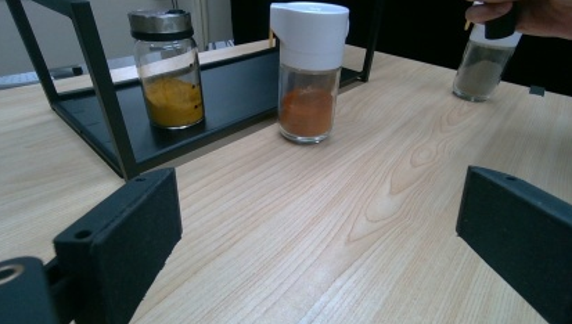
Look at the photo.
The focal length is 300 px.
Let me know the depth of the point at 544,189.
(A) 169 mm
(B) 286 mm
B

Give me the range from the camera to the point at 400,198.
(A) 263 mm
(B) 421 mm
A

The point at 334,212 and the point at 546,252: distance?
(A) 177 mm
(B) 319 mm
A

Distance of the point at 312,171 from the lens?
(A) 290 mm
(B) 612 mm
A

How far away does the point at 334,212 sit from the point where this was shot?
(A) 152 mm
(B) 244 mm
B

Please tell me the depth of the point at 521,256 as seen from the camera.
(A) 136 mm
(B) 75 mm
B

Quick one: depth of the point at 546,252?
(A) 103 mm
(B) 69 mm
B

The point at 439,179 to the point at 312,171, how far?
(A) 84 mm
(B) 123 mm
B

